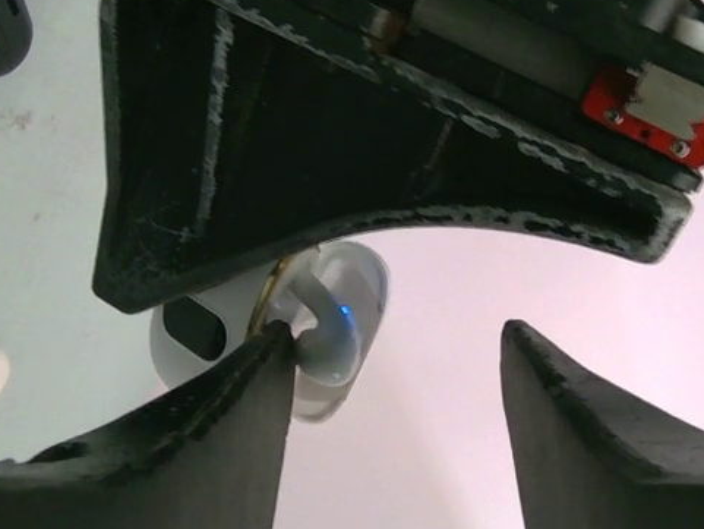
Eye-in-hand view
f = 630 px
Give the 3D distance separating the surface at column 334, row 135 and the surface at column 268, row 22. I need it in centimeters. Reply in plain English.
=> A string stretched from the surface at column 334, row 135 to the surface at column 268, row 22 would measure 2.2 centimeters.
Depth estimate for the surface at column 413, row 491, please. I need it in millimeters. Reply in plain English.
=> The depth of the surface at column 413, row 491 is 740 millimeters.
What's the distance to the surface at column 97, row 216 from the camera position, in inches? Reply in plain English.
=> The camera is separated from the surface at column 97, row 216 by 18.3 inches.
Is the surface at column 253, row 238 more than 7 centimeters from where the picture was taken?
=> yes
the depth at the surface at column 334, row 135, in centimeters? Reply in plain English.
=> From the viewpoint of this photo, the surface at column 334, row 135 is 10.9 centimeters away.
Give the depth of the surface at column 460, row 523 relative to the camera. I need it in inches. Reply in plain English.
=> From where the picture was taken, the surface at column 460, row 523 is about 28.9 inches away.
